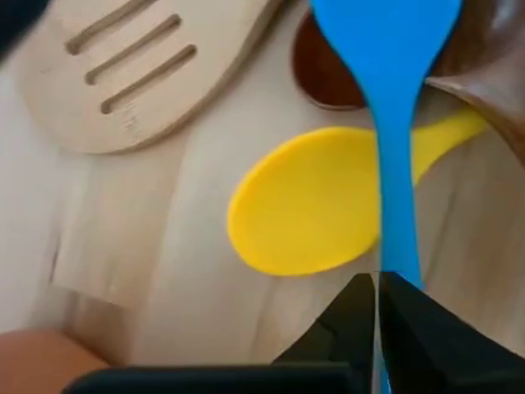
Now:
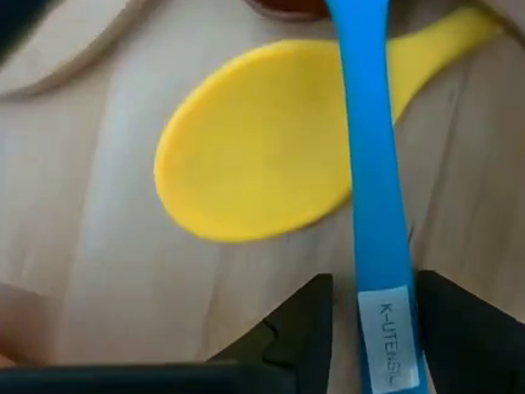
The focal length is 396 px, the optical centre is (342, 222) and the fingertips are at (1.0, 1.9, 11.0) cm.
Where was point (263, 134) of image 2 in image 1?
[312, 196]
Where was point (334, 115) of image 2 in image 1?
[366, 184]
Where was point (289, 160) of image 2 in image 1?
[329, 216]
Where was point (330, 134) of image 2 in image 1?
[362, 198]
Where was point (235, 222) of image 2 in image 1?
[285, 260]
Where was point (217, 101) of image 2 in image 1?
[279, 170]
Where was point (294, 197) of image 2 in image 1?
[332, 244]
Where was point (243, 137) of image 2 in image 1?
[296, 196]
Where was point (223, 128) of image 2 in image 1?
[282, 189]
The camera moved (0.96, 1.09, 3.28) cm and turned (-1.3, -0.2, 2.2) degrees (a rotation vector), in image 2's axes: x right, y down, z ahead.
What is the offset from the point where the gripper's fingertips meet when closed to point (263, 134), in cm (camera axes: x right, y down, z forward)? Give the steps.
Match in image 1: (312, 196)
Lens distortion: small
With the camera's turn undone = (312, 196) rotated by (1.3, 0.2, -2.2) degrees = (312, 188)
Shift in y = 188 - 134 = 54 px
Pixels from centre = 188 - 222 = -34 px
Depth = (focal length * move down - pixels from centre * move ahead) / shift = (396 * 1.09 - (-34) * 3.28) / 54 = (431.64 - (-111.52)) / 54 = 543.16 / 54 = 10.1 cm
Right of the camera = (x - centre x) * depth / focal length = (263 - 342) * 10.1 / 396 = -2.0 cm
Down from the camera = (y - centre y) * depth / focal length = (134 - 222) * 10.1 / 396 = -2.2 cm
From the fingertips = (right, down, depth) - fingertips = (-2.0, -2.2, 10.1) - (1.0, 1.9, 11.0) = (-3.0, -4.1, -0.9) cm
Would the fingertips close on that exact spot? no
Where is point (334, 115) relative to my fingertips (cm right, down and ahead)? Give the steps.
Match in image 1: (366, 184)
Lens distortion: small
With the camera's turn undone = (366, 184) rotated by (1.3, 0.2, -2.2) degrees = (366, 174)
Shift in y = 174 - 115 = 59 px
Pixels from centre = 174 - 222 = -48 px
Depth = (focal length * move down - pixels from centre * move ahead) / shift = (396 * 1.09 - (-48) * 3.28) / 59 = (431.64 - (-157.44)) / 59 = 589.08 / 59 = 10.0 cm
Right of the camera = (x - centre x) * depth / focal length = (334 - 342) * 10.0 / 396 = -0.2 cm
Down from the camera = (y - centre y) * depth / focal length = (115 - 222) * 10.0 / 396 = -2.7 cm
From the fingertips = (right, down, depth) - fingertips = (-0.2, -2.7, 10.0) - (1.0, 1.9, 11.0) = (-1.2, -4.6, -1.0) cm
Would the fingertips close on that exact spot? no
